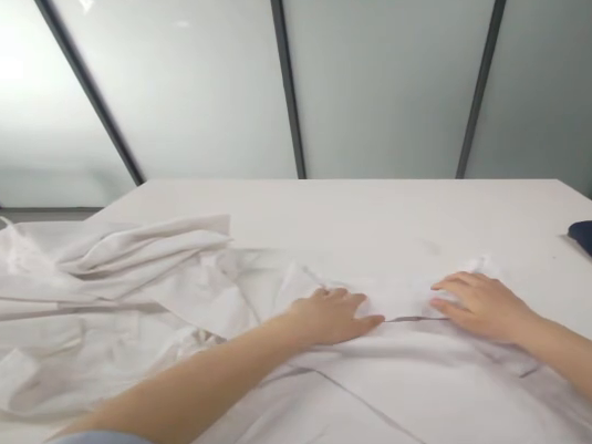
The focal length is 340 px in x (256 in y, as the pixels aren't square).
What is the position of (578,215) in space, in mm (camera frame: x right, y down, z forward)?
(657, -27, 693)

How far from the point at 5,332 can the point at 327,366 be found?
0.366 metres

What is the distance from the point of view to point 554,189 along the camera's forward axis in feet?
2.804

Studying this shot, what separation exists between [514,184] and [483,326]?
777 millimetres

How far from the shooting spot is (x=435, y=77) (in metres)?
1.751

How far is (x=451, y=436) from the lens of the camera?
0.279 m

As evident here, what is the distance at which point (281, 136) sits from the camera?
6.886ft

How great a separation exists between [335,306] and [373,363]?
0.100 meters

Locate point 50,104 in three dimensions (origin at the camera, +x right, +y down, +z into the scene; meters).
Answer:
(-1.263, -0.816, 2.284)

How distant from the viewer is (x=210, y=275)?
1.736ft

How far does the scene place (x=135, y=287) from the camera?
0.492 m

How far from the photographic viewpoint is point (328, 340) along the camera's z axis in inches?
14.18

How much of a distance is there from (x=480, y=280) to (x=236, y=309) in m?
0.333

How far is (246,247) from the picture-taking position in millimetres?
698

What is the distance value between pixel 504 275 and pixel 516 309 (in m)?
0.185

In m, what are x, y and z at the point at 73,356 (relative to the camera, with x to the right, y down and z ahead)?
(-0.247, 0.206, 0.440)

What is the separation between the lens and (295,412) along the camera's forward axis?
13.34 inches
